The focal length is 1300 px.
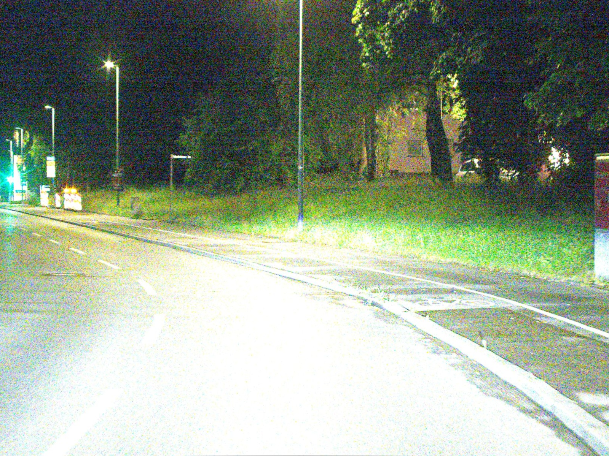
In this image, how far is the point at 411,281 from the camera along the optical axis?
19.7m

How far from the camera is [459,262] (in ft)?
78.8

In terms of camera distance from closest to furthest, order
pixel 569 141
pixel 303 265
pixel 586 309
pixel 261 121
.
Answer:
pixel 586 309, pixel 303 265, pixel 569 141, pixel 261 121

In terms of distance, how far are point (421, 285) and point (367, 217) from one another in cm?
1490

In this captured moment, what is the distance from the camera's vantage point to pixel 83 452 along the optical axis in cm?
727

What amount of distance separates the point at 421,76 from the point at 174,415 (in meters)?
37.0

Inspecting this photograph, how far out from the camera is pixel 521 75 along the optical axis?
30.9 metres

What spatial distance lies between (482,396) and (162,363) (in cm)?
279

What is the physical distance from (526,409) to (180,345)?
3913 mm

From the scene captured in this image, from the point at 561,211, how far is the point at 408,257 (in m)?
3.14

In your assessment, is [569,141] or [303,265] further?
[569,141]

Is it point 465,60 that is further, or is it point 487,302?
point 465,60

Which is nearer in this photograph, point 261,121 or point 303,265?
point 303,265

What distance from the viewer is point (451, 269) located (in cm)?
2205

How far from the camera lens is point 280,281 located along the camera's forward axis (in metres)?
20.6

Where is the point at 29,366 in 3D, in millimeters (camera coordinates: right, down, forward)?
(-2210, 1109, 10465)

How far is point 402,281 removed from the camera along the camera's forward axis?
1978cm

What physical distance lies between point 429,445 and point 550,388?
2150mm

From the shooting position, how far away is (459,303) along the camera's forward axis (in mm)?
16446

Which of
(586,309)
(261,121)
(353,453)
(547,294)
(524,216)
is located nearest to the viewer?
(353,453)

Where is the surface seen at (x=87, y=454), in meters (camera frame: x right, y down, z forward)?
(-1.21, 1.25, 7.24)

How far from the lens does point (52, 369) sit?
10405 millimetres

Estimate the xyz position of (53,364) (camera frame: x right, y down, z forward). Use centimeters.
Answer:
(-203, 110, 1055)
